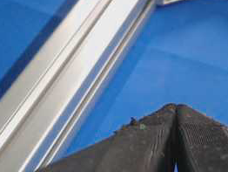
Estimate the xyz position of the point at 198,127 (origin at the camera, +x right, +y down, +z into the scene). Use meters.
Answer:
(0.019, 0.009, 0.121)

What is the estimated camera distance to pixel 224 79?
29.8 cm

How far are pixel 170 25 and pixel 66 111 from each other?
3.98 inches

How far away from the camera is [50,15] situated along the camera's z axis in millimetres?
337

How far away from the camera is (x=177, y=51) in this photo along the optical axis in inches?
12.35

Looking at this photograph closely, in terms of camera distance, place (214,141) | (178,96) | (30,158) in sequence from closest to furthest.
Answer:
(214,141) → (30,158) → (178,96)

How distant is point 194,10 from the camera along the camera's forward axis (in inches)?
13.26

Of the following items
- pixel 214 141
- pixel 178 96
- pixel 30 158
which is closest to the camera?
pixel 214 141

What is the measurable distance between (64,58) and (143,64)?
0.157 feet

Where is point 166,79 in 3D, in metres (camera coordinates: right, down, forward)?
(0.028, -0.004, 0.299)

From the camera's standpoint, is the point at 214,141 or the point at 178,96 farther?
the point at 178,96

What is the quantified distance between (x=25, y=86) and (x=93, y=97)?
0.036 m

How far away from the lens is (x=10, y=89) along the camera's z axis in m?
0.266

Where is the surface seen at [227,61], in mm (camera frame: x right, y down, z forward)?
(64, -14, 307)

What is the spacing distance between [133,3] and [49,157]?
0.102 meters

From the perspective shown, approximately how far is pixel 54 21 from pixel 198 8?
87mm

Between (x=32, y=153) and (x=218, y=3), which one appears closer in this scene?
(x=32, y=153)

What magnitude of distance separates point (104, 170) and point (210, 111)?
20.2 centimetres

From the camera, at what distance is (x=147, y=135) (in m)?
0.114

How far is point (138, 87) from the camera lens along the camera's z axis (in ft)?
0.970

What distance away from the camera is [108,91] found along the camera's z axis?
29.4cm

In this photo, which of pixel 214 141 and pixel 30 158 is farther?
pixel 30 158

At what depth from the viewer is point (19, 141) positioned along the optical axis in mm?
247
